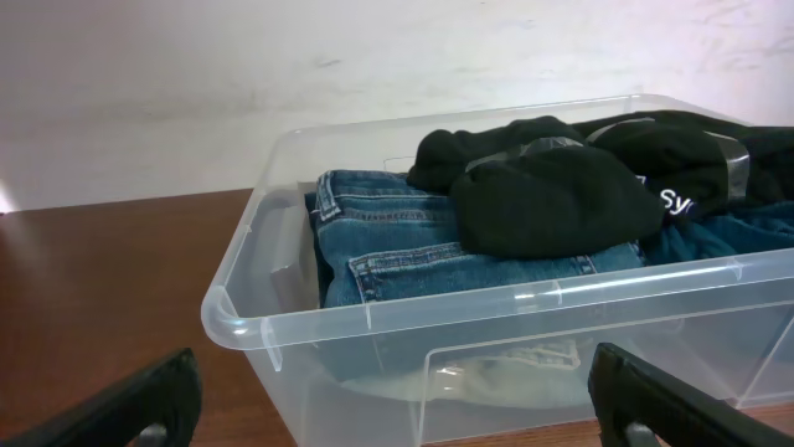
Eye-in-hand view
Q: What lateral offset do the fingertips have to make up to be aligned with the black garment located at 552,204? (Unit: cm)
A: right 9 centimeters
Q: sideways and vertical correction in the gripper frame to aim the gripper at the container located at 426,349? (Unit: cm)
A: right 2 centimeters, down 7 centimeters
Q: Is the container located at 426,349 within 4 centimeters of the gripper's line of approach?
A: no
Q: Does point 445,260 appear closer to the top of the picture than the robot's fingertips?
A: yes
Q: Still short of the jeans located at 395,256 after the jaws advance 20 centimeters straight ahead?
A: no
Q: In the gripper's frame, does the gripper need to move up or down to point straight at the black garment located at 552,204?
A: down
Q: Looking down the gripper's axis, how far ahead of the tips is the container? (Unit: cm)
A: 8 centimeters
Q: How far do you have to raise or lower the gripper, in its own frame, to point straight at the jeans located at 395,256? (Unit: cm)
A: down 5 centimeters
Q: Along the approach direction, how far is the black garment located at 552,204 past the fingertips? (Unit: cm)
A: 15 centimeters
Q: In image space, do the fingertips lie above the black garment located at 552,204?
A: no
